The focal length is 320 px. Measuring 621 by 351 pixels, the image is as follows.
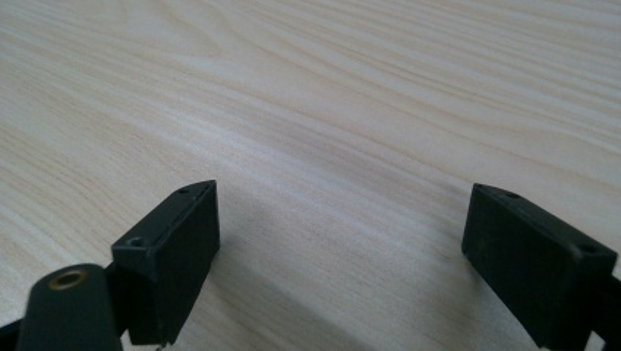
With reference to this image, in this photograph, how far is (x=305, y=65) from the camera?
5.64 inches

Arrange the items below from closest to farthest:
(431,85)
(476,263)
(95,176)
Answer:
(476,263) < (95,176) < (431,85)

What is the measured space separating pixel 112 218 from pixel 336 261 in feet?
0.253

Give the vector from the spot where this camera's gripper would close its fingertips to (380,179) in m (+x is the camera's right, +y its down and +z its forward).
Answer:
(0.016, -0.005, 0.003)

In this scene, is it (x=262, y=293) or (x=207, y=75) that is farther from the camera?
(x=207, y=75)

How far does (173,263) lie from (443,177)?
0.094 meters

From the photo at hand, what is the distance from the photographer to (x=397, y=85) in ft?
0.450

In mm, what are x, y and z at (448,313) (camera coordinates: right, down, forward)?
(41, 41, 93)

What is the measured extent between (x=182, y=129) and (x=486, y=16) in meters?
0.157

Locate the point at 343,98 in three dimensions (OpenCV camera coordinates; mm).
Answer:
(14, -32, 133)

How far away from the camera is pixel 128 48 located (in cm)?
14.8

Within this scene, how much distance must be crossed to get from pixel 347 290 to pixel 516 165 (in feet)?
0.257

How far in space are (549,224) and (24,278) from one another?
0.472 feet

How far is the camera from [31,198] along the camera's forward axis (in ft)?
0.365

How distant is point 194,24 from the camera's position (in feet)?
0.515

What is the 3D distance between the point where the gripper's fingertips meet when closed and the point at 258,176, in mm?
28

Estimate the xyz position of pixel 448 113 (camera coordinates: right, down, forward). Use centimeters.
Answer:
(5.7, -2.5, 13.0)

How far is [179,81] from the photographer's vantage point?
0.138 metres

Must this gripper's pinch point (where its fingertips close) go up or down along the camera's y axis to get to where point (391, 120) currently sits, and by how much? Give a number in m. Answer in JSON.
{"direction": "up", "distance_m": 0.029}

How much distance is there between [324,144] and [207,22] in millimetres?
92

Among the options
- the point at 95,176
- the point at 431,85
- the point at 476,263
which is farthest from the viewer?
the point at 431,85

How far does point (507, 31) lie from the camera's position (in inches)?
6.07

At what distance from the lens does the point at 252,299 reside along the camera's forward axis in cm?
9.5

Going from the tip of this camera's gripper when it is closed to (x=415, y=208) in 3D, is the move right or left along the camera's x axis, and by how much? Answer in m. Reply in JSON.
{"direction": "right", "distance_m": 0.027}

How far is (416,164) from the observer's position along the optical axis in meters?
0.118

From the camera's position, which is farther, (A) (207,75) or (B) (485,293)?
(A) (207,75)

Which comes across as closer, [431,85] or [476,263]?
[476,263]
